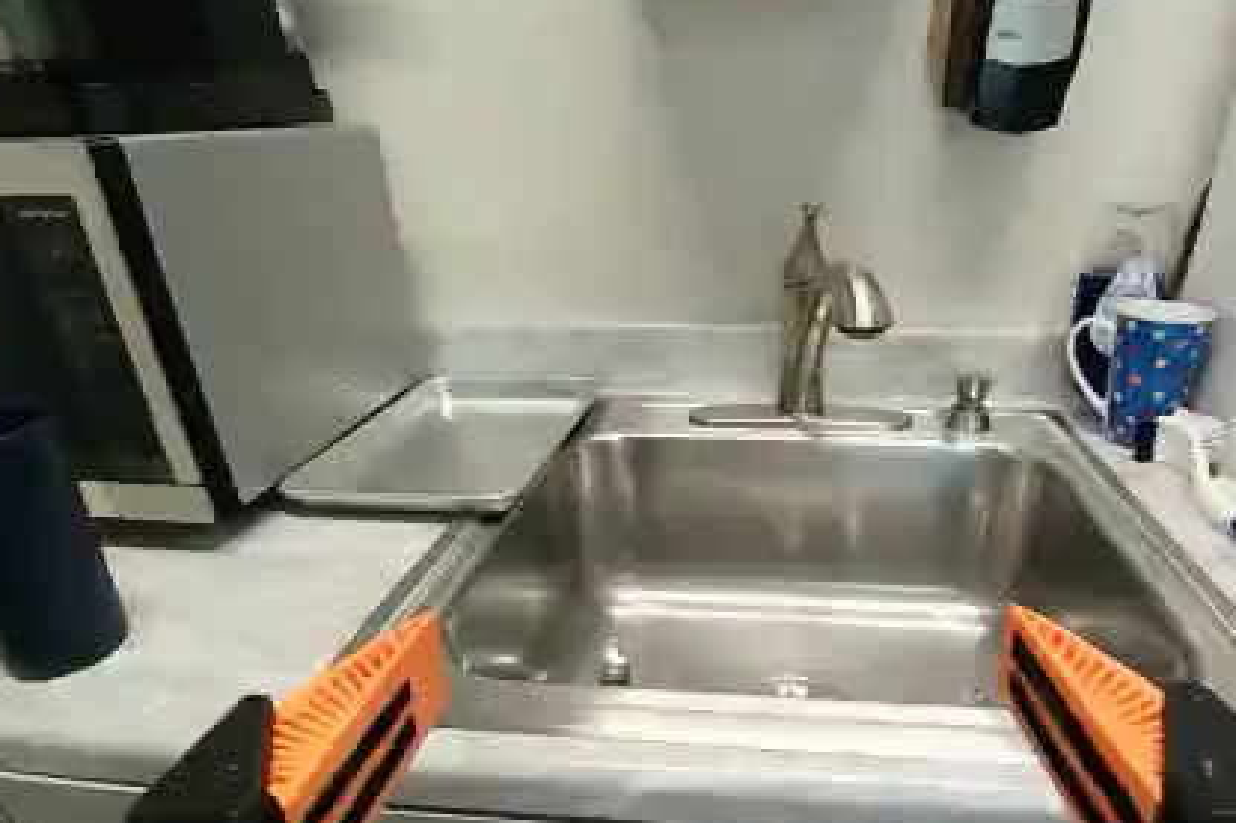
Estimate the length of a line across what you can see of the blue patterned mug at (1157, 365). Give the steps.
True size ≈ 11.7 cm
Endpoints: (1117, 304), (1182, 403)
Size in pixels = √((1182 - 1117)² + (403 - 304)²) = 118 px
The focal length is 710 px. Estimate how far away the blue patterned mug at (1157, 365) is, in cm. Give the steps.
Distance = focal length × true size / size in pixels = 710 × 11.7 / 118 = 70.4 cm
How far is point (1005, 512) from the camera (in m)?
0.721
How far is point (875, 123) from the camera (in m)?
0.735
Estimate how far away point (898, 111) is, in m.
0.727
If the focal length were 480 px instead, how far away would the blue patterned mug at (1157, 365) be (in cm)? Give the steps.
Distance = focal length × true size / size in pixels = 480 × 11.7 / 118 = 47.6 cm
